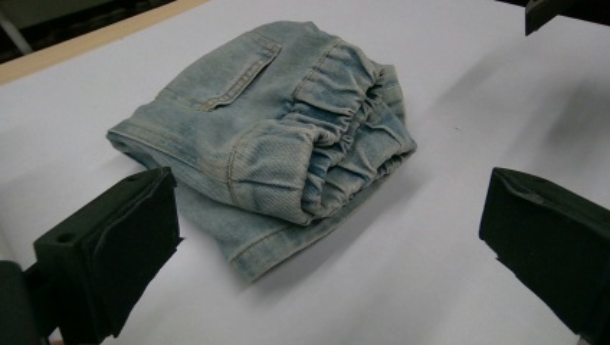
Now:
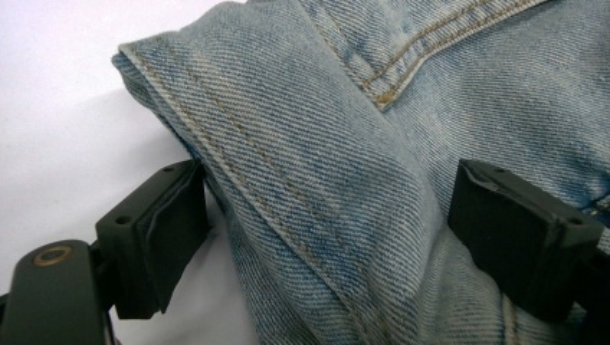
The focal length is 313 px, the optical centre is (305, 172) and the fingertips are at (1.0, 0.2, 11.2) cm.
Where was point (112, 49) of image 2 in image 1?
[105, 132]
